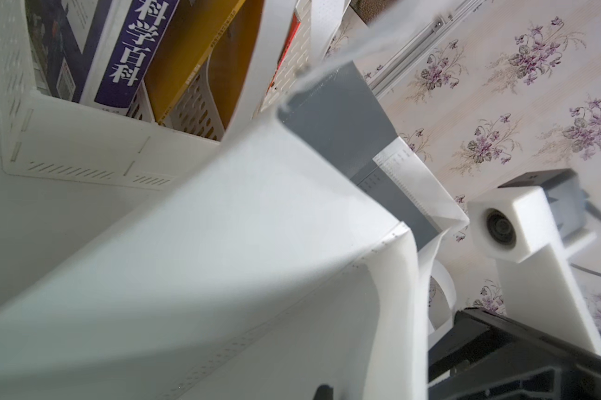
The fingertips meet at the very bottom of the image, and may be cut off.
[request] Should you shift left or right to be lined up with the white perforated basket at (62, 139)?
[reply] Left
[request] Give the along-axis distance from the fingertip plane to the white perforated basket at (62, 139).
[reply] 19.2 centimetres
